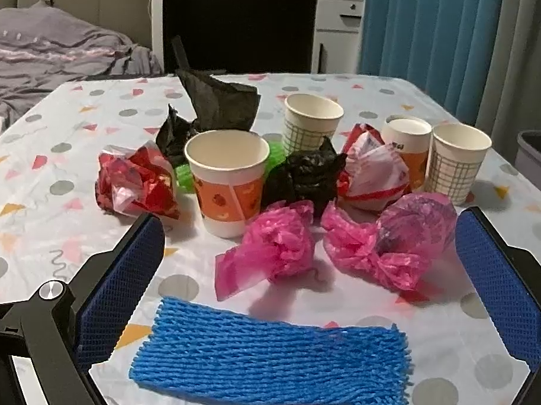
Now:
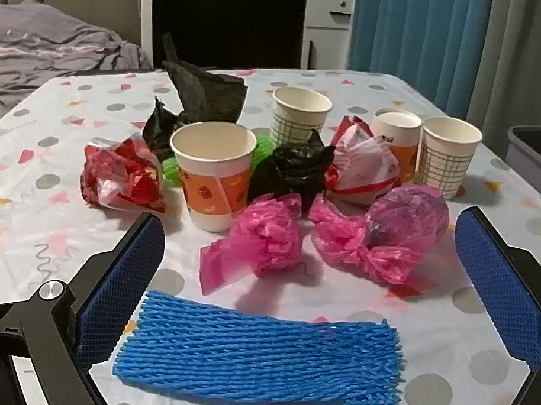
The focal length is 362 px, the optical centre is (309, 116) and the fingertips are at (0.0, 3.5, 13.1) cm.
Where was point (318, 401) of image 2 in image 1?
[328, 404]
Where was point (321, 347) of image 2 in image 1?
[332, 352]
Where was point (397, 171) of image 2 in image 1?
[407, 178]
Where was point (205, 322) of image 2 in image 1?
[219, 327]
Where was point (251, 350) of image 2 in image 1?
[264, 354]
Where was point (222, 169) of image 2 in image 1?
[235, 177]
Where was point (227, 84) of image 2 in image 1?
[239, 93]
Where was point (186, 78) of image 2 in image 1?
[198, 87]
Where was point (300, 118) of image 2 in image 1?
[312, 125]
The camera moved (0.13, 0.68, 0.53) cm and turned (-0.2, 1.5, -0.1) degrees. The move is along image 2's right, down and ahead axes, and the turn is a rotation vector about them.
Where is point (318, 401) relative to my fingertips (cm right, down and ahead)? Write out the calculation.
Same point in image 1: (328, 404)
Lens distortion: too large to triangulate
Depth by eye ≈ 15.9 cm
Right of the camera ≈ 0.5 cm
Down from the camera ≈ 16.3 cm
From the fingertips = (right, down, depth) − fingertips = (0.5, 16.3, 15.9) − (0.0, 3.5, 13.1) = (0.5, 12.8, 2.8) cm
Is that point where the fingertips would close? no
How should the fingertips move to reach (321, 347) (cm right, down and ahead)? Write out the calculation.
Same point in image 1: (332, 352)
Lens distortion: too large to triangulate
Depth by eye ≈ 19.5 cm
Right of the camera ≈ 0.8 cm
Down from the camera ≈ 14.7 cm
From the fingertips = (right, down, depth) − fingertips = (0.8, 14.7, 19.5) − (0.0, 3.5, 13.1) = (0.8, 11.2, 6.4) cm
Is that point where the fingertips would close? no
